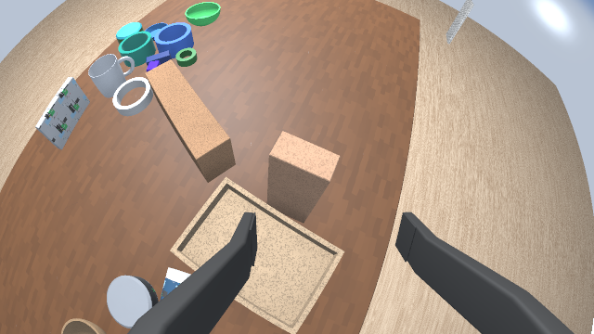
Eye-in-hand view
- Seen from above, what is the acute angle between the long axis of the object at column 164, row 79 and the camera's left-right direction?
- Roughly 50 deg
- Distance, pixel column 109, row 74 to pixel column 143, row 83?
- Roughly 8.6 cm
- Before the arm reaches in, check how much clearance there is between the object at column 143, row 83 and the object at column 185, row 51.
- Roughly 8.8 cm
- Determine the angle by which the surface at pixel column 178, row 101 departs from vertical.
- Roughly 90 deg
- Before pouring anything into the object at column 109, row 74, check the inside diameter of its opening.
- Roughly 7.4 cm
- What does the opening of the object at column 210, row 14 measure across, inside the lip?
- Roughly 9.4 cm
